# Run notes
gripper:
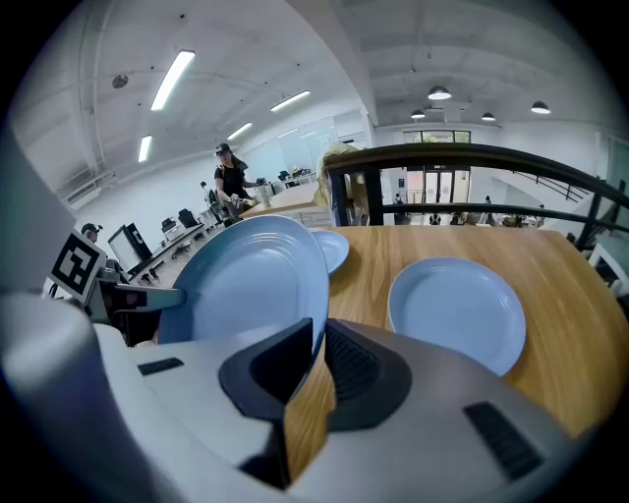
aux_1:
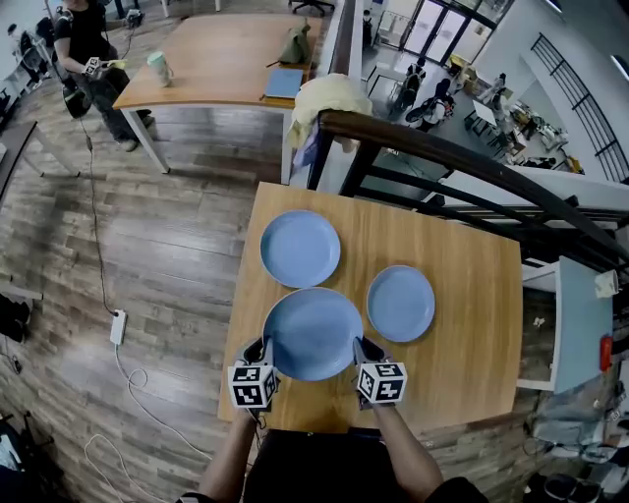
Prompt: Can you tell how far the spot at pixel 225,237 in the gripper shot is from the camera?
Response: 7.8in, roughly.

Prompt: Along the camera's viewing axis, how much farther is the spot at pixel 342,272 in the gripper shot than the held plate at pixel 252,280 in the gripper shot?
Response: The spot at pixel 342,272 in the gripper shot is 7.3in farther back.

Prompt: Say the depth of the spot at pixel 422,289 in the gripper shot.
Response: Roughly 9.7in.

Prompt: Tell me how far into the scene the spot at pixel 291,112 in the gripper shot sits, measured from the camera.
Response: The spot at pixel 291,112 in the gripper shot sits about 141.3in away.

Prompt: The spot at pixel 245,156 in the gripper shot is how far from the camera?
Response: I'd estimate 192.8in.

